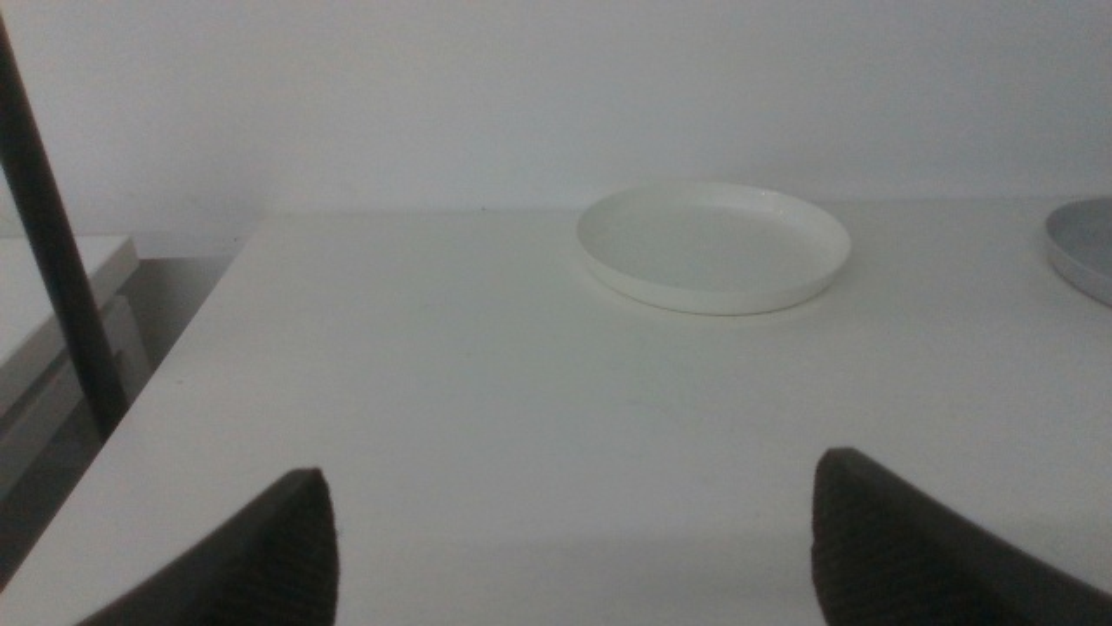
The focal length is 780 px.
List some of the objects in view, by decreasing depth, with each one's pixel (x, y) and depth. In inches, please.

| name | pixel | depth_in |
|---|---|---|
| white round plate | [688, 247] | 22.1 |
| black metal pole | [25, 164] | 14.8 |

